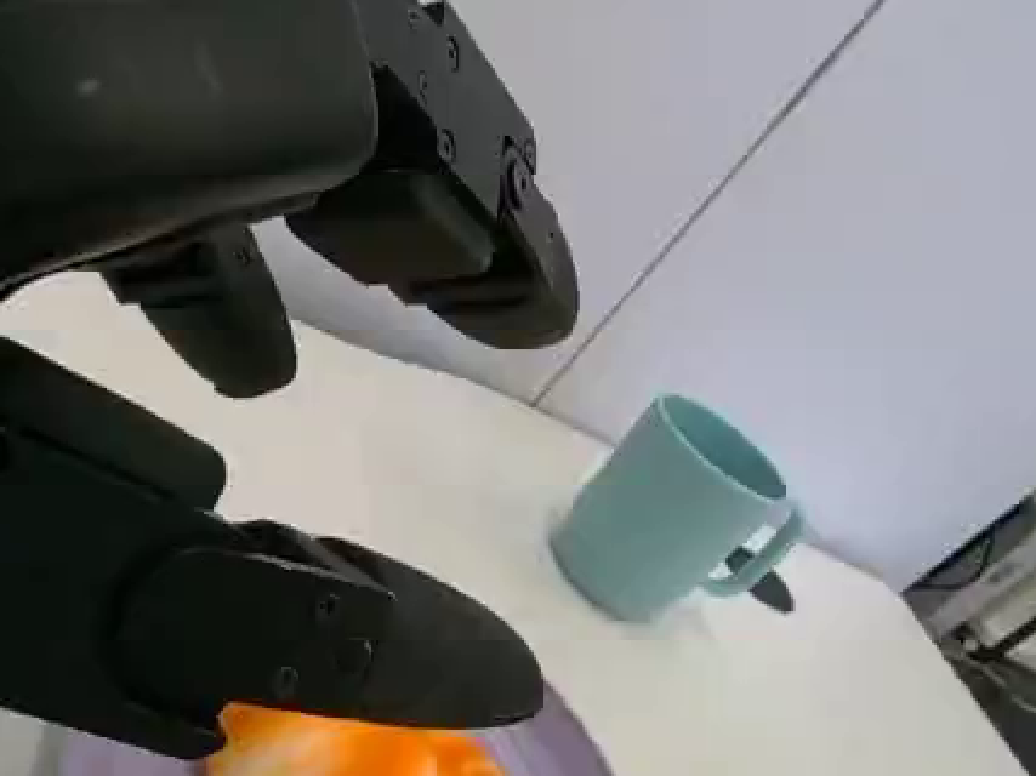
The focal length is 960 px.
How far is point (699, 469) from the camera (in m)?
0.428
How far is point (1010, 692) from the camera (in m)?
1.690
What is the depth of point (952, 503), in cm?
69.4
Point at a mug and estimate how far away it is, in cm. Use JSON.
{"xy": [682, 491], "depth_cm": 43.6}
